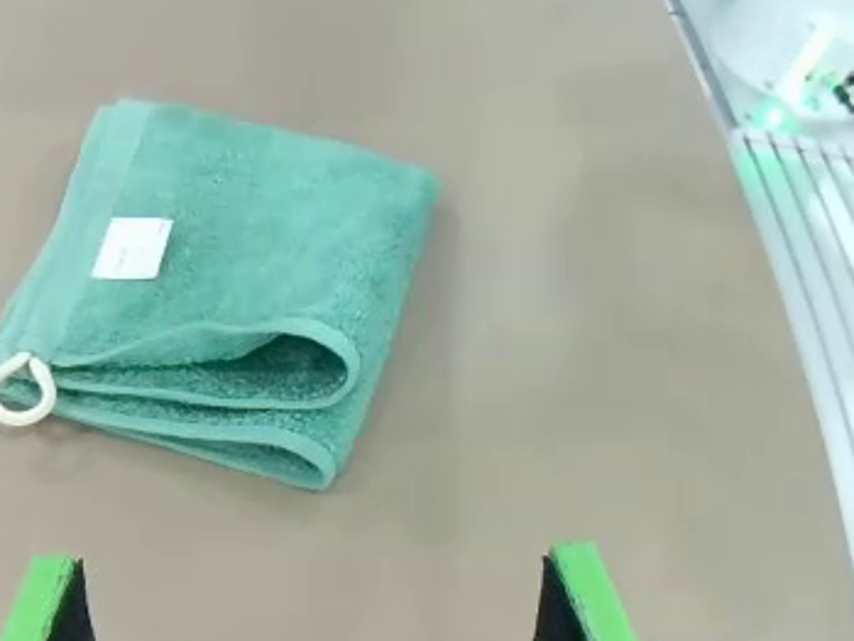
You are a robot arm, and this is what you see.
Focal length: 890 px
Quick check: width of the green towel in cm? Number only. Answer: 16.7
